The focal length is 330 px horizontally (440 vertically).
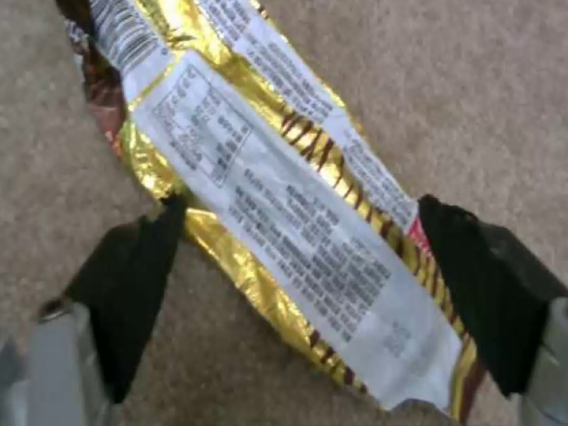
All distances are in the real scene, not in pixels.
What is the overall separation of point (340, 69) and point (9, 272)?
0.146m

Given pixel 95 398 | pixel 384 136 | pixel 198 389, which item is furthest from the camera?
pixel 384 136

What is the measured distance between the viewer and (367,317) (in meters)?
0.125

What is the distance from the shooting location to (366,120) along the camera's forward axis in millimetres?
158

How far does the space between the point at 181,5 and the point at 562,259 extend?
19.9 cm

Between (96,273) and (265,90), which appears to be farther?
(265,90)

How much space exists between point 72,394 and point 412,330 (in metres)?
0.111

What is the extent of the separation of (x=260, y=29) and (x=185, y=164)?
5.2 centimetres

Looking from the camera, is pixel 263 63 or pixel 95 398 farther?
pixel 263 63

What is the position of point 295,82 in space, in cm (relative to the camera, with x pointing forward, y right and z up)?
(13.5, 0.5, 4.0)

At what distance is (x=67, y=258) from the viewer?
0.114m

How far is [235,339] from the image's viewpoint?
121 millimetres

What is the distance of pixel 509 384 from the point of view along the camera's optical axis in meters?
0.087

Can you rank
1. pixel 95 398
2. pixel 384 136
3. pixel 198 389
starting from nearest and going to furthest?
1. pixel 95 398
2. pixel 198 389
3. pixel 384 136

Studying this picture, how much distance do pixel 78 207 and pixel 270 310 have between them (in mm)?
75

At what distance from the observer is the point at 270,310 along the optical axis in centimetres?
12.3

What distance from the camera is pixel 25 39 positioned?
0.129 metres

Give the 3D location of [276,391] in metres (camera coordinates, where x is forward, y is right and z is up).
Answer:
(0.120, -0.003, -0.048)

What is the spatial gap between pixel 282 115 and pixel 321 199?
0.029m

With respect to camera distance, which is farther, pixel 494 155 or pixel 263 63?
pixel 494 155

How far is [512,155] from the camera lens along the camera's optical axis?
6.86 inches

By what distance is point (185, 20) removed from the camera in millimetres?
134

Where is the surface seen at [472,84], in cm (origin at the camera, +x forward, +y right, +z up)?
(18.0, 10.1, 5.2)
